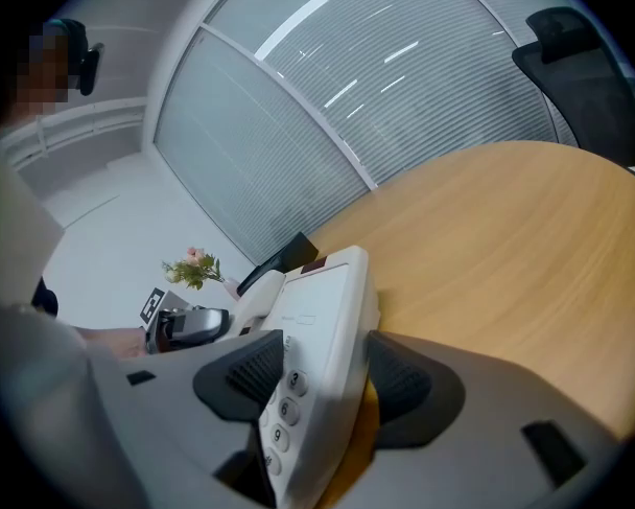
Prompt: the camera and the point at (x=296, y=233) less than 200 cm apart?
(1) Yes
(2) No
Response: 1

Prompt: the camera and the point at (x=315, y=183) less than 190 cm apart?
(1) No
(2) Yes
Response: 2

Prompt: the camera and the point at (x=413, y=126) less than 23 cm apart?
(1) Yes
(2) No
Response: 2

